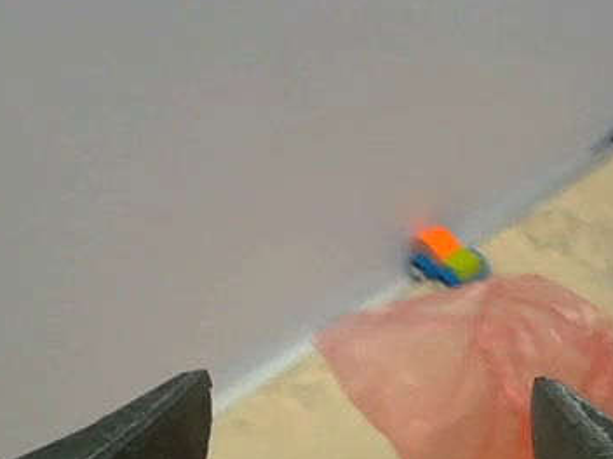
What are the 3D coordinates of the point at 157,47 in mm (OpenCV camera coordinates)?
(-108, -135, 537)

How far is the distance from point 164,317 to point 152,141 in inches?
7.17

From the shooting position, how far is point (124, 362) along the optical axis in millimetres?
672

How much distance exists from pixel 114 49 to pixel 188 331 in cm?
29.0

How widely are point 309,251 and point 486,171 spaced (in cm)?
26.2

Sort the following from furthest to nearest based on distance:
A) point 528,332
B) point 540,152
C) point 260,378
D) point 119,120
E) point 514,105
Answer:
point 540,152 > point 514,105 > point 260,378 > point 119,120 > point 528,332

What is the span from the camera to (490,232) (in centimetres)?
85.3

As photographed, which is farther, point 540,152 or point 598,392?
point 540,152

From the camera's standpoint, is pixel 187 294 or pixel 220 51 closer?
pixel 220 51

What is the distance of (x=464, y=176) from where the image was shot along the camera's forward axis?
81.7cm

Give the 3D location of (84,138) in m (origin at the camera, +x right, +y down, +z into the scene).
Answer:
(-0.164, -0.067, 0.543)

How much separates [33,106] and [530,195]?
0.619 meters

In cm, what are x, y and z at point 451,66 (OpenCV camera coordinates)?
(15.5, -17.2, 71.6)

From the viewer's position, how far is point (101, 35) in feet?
1.680

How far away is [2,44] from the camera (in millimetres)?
481

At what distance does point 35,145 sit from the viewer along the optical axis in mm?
525

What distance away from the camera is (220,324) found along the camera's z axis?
2.348ft

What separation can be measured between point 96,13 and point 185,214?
18.8cm

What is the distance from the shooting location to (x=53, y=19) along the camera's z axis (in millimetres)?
490

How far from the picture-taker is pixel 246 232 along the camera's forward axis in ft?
2.216

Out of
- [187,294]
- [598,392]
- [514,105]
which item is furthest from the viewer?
[514,105]

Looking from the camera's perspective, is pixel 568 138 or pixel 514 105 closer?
pixel 514 105

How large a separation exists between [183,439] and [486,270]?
2.257ft
